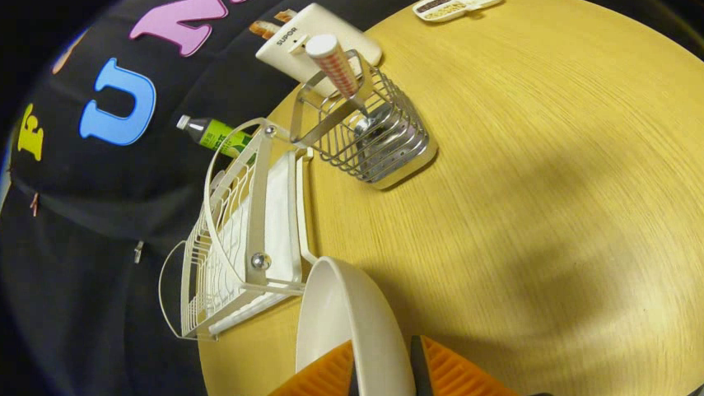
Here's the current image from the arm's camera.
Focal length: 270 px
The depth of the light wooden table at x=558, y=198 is 0.122 m.
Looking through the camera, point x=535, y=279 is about 0.115 m away.
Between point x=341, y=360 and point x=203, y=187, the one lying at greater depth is point x=203, y=187.
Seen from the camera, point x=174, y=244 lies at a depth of 0.932 m.
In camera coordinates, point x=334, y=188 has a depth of 0.291 m.
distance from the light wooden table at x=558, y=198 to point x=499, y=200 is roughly 0.039 m
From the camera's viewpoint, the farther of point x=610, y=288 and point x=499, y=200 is point x=499, y=200.
